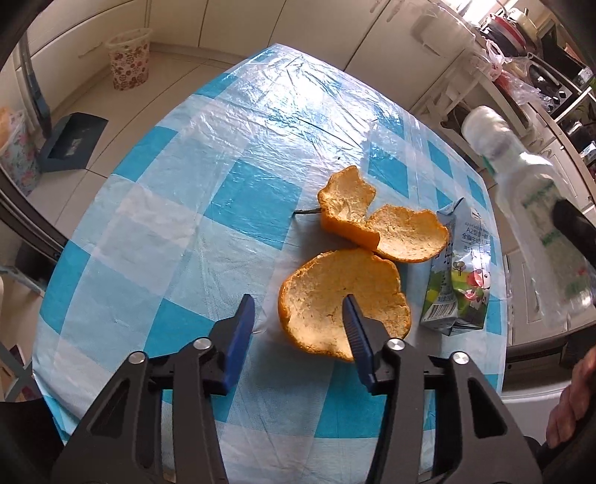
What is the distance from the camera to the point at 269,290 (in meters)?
0.133

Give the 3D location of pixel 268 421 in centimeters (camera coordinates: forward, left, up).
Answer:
(10.0, 1.6, -10.2)

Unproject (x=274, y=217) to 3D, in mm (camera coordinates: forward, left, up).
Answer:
(153, 15, 17)

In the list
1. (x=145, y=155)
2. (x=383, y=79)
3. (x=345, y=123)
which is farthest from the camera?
(x=383, y=79)

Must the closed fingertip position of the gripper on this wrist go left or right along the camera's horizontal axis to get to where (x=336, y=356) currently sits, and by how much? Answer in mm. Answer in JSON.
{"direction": "right", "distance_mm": 22}

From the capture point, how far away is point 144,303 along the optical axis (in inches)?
4.02

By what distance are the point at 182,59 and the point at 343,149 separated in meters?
1.205

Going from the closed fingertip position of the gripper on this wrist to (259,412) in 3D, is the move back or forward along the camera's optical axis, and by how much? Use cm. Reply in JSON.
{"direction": "back", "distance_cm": 3.0}

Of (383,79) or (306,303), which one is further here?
(383,79)

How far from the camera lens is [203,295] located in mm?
117

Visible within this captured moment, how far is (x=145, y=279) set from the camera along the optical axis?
107mm

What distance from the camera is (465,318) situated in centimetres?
12.6

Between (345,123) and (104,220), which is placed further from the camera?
(345,123)

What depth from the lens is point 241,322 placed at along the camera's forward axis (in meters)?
0.092

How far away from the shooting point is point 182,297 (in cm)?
11.2

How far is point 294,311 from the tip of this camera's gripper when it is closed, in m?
0.015

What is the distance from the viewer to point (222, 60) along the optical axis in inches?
33.08

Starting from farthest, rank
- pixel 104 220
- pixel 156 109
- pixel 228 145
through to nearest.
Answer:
pixel 156 109 > pixel 228 145 > pixel 104 220

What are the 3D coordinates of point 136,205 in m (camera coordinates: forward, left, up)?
(0.118, 0.102, 0.023)

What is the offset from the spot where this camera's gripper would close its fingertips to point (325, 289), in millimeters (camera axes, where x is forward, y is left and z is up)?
(3, -17, 7)

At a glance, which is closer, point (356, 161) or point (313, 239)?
point (313, 239)

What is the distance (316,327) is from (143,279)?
0.335 feet

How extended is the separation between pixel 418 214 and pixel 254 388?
185 mm

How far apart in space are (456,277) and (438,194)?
0.145 m

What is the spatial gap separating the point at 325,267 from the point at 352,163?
12.1 centimetres

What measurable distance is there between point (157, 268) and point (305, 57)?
352 mm

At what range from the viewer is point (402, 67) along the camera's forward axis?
684mm
